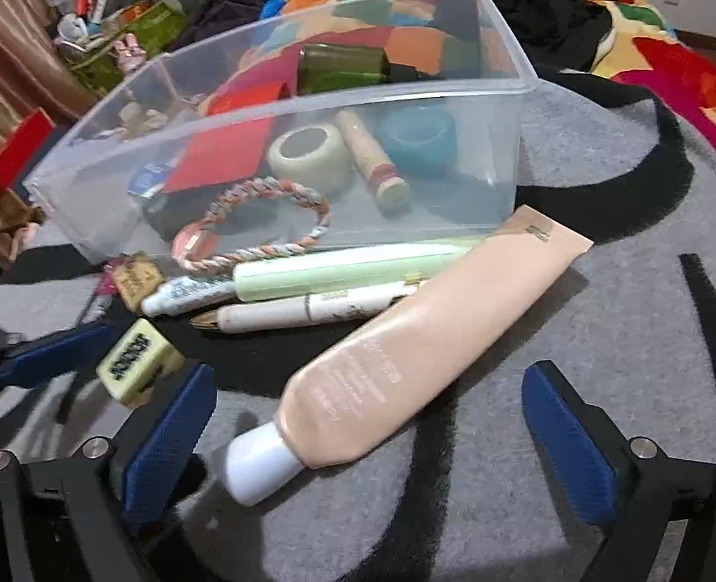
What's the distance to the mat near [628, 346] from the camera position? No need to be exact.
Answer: About 11 cm.
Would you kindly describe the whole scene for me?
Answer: A clear plastic box holding assorted small items sits on a grey and black patterned fabric. In front of it lie a peach tube with a white cap, some pen-like items, a braided band and a few other small objects. Parts of a dark gripper with blue pads show at the edges, and colourful fabric and clutter fill the background.
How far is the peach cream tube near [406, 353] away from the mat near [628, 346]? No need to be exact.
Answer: About 8 cm.
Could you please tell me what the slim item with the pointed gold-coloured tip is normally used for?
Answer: Writing
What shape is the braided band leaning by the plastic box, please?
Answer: It is a ring, looking like an oval loop from this angle.
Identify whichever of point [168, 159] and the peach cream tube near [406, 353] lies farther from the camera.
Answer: Point [168, 159].
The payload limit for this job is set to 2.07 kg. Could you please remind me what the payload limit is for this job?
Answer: 2.07 kg
